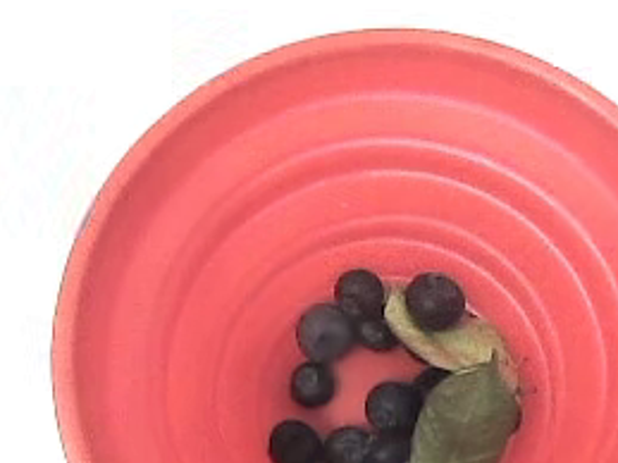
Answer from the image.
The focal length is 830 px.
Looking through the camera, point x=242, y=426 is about 8 in away.
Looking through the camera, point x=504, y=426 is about 7 in away.
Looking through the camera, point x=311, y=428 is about 8 in away.
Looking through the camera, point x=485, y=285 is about 8 in away.
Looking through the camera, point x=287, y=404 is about 8 in away.
